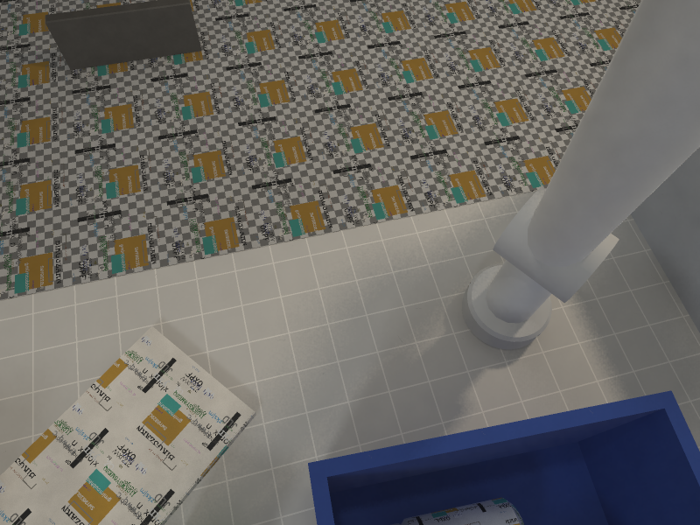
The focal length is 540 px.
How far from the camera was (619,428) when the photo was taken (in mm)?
499

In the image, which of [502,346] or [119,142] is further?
[119,142]

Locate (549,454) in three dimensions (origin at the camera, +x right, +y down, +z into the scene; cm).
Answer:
(21.2, 20.5, 57.4)

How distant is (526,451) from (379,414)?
0.512 feet

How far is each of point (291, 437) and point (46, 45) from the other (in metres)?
2.120

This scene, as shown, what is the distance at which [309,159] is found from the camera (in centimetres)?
187.2

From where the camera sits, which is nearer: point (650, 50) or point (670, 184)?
point (650, 50)

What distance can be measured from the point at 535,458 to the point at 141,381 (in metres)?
0.429

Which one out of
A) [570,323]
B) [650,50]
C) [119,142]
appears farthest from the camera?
[119,142]

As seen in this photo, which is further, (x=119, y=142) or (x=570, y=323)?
(x=119, y=142)

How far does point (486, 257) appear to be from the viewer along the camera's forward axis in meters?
0.684

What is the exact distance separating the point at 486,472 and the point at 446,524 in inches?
3.75

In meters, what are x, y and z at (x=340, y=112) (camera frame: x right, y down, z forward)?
(-0.034, -0.551, 1.976)

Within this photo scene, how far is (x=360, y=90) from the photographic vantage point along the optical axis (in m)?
2.030

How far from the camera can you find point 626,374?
2.039 feet

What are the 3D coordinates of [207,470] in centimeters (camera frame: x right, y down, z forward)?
(-14.5, 21.2, 54.9)

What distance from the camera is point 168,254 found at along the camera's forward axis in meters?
1.681

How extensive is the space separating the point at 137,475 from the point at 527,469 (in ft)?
1.310

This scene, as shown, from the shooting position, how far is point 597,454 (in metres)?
0.546

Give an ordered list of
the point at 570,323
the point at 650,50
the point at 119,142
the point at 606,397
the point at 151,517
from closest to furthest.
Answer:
1. the point at 650,50
2. the point at 151,517
3. the point at 606,397
4. the point at 570,323
5. the point at 119,142

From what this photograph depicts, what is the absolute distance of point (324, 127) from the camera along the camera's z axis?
194.1 centimetres

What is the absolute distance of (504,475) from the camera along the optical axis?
1.845 ft
